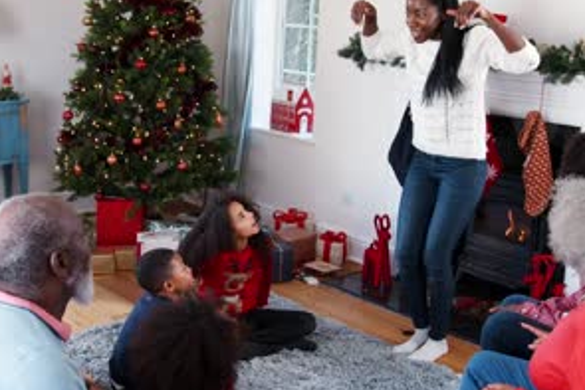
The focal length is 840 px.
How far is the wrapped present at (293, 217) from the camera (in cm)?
499.6
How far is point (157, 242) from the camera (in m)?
4.371
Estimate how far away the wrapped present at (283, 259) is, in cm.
446.1
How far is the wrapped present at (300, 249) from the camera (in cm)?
477.3
